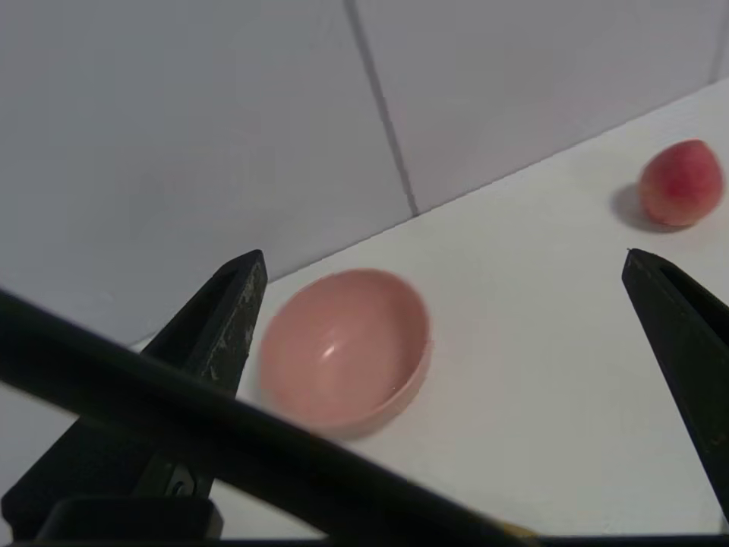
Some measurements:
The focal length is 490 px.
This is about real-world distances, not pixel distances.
[INFO] straight-line distance the spot at pixel <517, 103> to the spot at pixel <224, 127>: 30.1 centimetres
[INFO] closer one (the spot at pixel <224, 127>, the spot at pixel <517, 103>): the spot at pixel <224, 127>
[INFO] the spot at pixel <495, 500> depth (from camera): 35.7 centimetres
[INFO] distance from camera to the spot at pixel <460, 69>: 47.0 centimetres
[INFO] the spot at pixel <4, 255> depth: 46.8 centimetres
